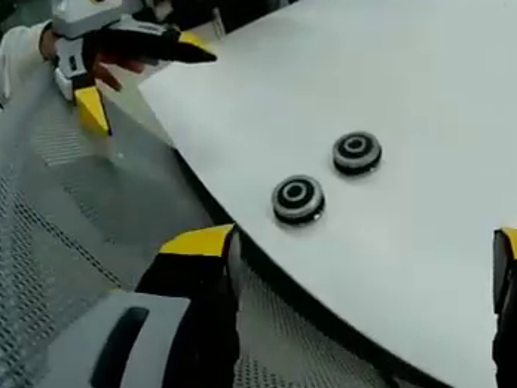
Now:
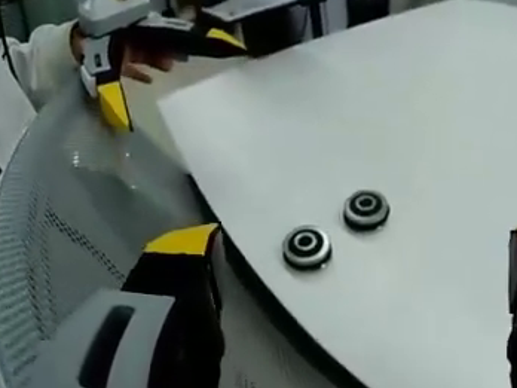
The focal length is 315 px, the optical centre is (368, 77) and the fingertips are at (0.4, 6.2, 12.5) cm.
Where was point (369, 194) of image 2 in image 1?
[358, 135]
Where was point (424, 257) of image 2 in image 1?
[422, 196]
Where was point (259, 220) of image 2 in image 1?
[245, 179]
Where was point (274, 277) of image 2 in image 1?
[264, 234]
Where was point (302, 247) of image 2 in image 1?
[292, 198]
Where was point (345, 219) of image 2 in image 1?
[335, 163]
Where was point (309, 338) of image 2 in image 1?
[307, 295]
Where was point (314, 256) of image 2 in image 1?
[305, 207]
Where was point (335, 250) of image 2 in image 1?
[327, 198]
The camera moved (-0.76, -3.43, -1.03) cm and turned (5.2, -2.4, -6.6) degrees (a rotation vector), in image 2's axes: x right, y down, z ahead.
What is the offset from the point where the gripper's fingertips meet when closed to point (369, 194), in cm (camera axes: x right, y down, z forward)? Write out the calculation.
Same point in image 1: (358, 135)
Lens distortion: too large to triangulate
Depth ≈ 28.8 cm
Right of the camera ≈ 0.1 cm
Down from the camera ≈ 11.2 cm
Offset = (right, down, depth) − fingertips = (0.1, 11.2, 28.8) − (0.4, 6.2, 12.5) = (-0.3, 5.0, 16.3) cm
Would the fingertips close on that exact spot? no
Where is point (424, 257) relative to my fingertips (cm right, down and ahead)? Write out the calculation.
Same point in image 1: (422, 196)
Lens distortion: too large to triangulate
Depth ≈ 23.9 cm
Right of the camera ≈ 4.9 cm
Down from the camera ≈ 15.7 cm
Offset = (right, down, depth) − fingertips = (4.9, 15.7, 23.9) − (0.4, 6.2, 12.5) = (4.5, 9.5, 11.4) cm
Would the fingertips close on that exact spot? no
